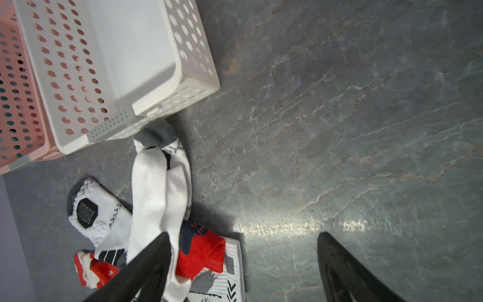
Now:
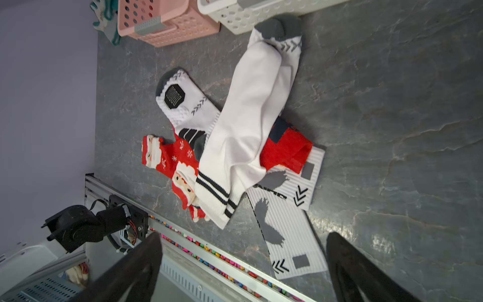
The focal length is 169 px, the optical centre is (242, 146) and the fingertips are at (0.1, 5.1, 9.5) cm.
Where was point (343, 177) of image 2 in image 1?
[263, 260]
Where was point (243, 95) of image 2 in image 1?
[144, 209]
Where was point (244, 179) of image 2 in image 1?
[171, 299]
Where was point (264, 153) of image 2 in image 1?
[181, 266]
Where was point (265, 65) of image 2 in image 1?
[151, 178]
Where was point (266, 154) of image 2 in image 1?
[183, 266]
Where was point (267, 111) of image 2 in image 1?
[169, 223]
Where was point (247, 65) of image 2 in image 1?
[140, 176]
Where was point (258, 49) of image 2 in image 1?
[141, 162]
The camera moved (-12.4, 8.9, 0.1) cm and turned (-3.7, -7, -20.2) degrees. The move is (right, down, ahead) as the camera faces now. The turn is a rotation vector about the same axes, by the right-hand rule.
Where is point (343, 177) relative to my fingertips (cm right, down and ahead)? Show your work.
Same point in image 1: (263, 260)
Lens distortion: small
With the camera's turn undone = (263, 260) rotated by (3.7, 7, 20.2) degrees = (245, 249)
Shift in x = 245 - 343 = -98 px
Pixels from centre = 245 - 242 = 3 px
Depth = (focal length × move right - pixels from centre × move ahead) / shift = (169 × (-12.4) - 3 × 0.1) / (-98) = (-2095.6 - 0.3) / (-98) = -2095.9 / (-98) = 21.4 cm
Right of the camera ≈ 12.8 cm
Down from the camera ≈ 3.6 cm
Offset = (right, down, depth) - fingertips = (12.8, 3.6, 21.4) - (0.1, 5.1, 9.5) = (12.7, -1.5, 11.9) cm
Between the fingers? no
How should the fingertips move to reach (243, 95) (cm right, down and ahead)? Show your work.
Same point in image 1: (144, 209)
Lens distortion: small
With the camera's turn undone = (144, 209) rotated by (3.7, 7, 20.2) degrees = (158, 162)
Shift in x = 158 - 243 = -85 px
Pixels from centre = 158 - 242 = -84 px
Depth = (focal length × move right - pixels from centre × move ahead) / shift = (169 × (-12.4) - (-84) × 0.1) / (-85) = (-2095.6 - (-8.4)) / (-85) = -2087.2 / (-85) = 24.6 cm
Right of the camera ≈ 0.1 cm
Down from the camera ≈ -7.0 cm
Offset = (right, down, depth) - fingertips = (0.1, -7.0, 24.6) - (0.1, 5.1, 9.5) = (0.0, -12.1, 15.1) cm
Between the fingers? no
